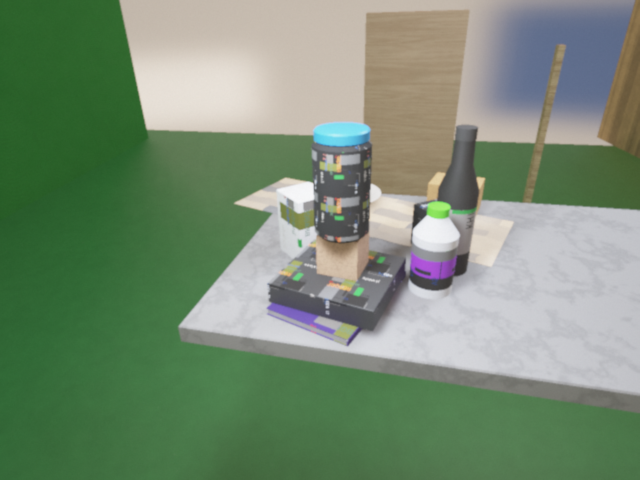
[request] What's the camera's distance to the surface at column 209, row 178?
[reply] Estimated at 3.99 m.
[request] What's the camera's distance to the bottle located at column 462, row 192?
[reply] Estimated at 0.61 m.
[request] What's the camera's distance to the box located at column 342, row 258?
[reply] Estimated at 0.58 m.
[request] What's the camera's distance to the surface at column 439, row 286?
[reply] Estimated at 0.61 m.
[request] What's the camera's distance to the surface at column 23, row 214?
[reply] Estimated at 3.32 m.
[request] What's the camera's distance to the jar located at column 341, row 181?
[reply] Estimated at 0.51 m.
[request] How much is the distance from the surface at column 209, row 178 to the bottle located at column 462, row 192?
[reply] Roughly 3.65 m.
